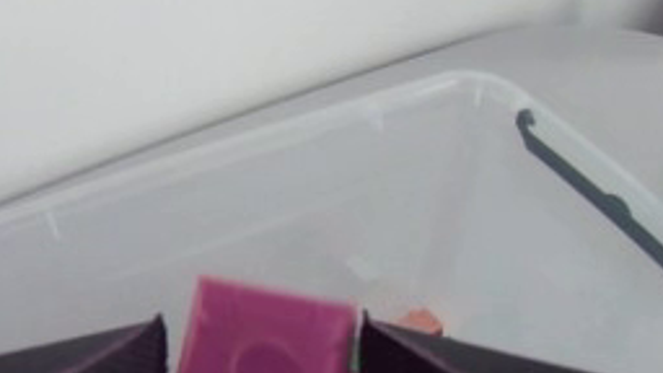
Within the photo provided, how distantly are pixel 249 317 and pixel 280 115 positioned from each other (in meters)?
0.467

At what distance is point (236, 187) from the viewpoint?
0.229 metres

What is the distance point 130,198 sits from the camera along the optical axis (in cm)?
20.4

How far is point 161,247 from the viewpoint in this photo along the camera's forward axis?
0.222m

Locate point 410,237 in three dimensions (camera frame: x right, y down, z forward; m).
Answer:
(0.042, 0.027, 0.310)

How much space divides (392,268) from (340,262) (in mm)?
40

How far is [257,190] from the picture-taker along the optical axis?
235mm

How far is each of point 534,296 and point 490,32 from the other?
1.753 ft

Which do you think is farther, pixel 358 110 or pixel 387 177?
pixel 387 177

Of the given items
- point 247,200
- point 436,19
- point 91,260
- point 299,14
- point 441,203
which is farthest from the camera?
point 436,19

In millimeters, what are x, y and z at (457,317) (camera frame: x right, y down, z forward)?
(75, 76, 335)

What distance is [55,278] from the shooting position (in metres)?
0.201

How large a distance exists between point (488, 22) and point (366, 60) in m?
0.206

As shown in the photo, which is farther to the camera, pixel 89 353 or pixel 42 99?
pixel 42 99

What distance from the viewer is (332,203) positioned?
0.264 metres

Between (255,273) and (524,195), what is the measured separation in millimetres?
133

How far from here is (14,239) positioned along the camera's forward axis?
184 millimetres

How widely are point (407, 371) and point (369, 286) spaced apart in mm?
231

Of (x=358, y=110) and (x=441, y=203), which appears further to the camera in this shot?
(x=441, y=203)

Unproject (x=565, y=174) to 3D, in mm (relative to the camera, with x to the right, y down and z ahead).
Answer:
(107, -5, 252)

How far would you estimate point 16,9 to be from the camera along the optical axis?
368 mm

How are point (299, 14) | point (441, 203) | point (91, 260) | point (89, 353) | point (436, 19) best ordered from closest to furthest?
point (89, 353) < point (91, 260) < point (441, 203) < point (299, 14) < point (436, 19)

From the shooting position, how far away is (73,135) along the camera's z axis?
46.1cm
